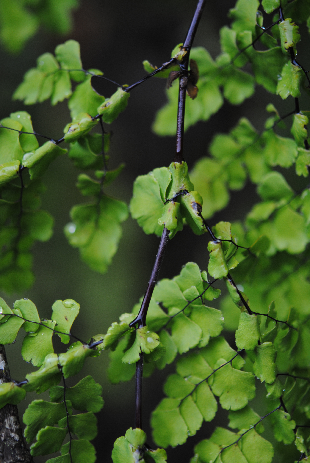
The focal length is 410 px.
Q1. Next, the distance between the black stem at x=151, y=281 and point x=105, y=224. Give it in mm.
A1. 53

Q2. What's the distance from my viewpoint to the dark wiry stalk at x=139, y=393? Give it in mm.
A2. 105

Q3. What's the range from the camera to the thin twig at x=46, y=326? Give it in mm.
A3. 111

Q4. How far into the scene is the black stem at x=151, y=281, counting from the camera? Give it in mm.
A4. 109

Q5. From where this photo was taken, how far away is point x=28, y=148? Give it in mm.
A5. 125

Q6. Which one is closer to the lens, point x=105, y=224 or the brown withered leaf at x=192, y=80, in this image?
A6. brown withered leaf at x=192, y=80

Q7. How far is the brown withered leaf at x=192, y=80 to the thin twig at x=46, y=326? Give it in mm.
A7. 84

